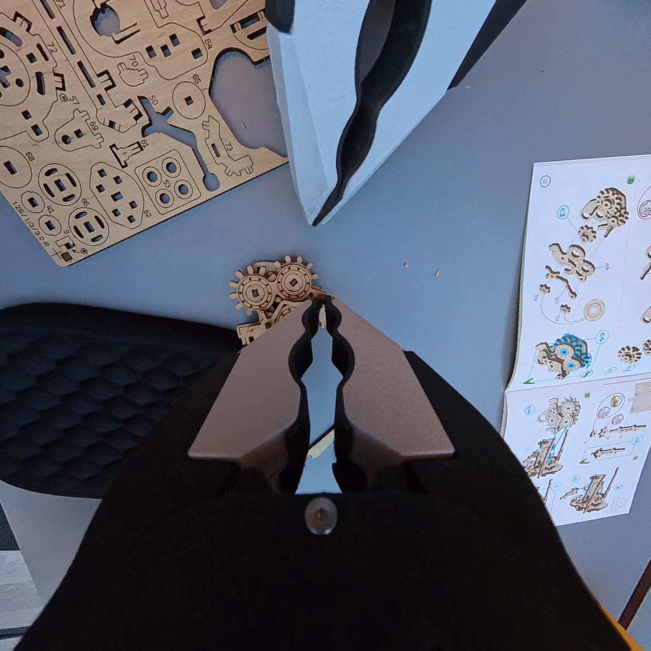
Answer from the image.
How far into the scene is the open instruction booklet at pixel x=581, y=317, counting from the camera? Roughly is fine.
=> 19 centimetres
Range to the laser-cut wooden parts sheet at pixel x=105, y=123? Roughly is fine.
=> 13 centimetres
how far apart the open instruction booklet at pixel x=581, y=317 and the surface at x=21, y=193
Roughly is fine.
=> 34 centimetres
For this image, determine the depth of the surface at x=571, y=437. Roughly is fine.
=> 22 centimetres
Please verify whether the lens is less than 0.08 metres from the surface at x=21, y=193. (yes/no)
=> No
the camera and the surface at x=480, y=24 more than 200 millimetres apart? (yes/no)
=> No
